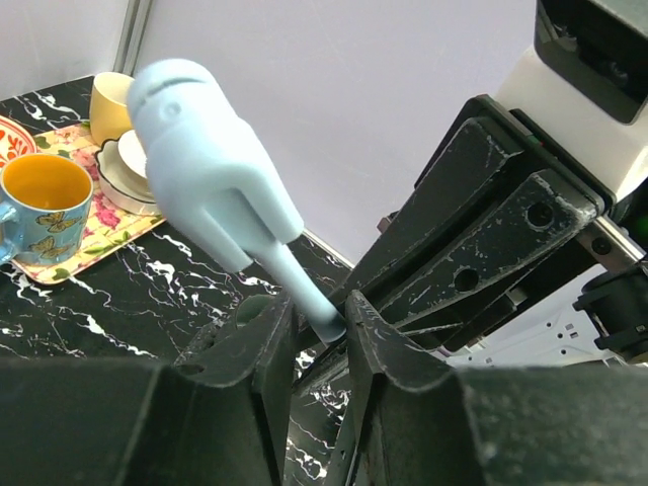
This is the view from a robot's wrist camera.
Question: Report the depth value at the point at column 34, row 347. (in meters)
Answer: Around 0.434 meters

Question: Compare the depth of the point at column 460, row 197 and the point at column 23, row 178. Which is farther?
Answer: The point at column 23, row 178

Question: Is the point at column 97, row 127 in excess of 0.9 meters from the lens?
Answer: No

Question: Camera-to-point at column 611, row 79 range in meters?
Answer: Around 0.120 meters

Question: Say whether the point at column 301, row 57 sits closer to the lens than the point at column 602, row 119 does.
Answer: No

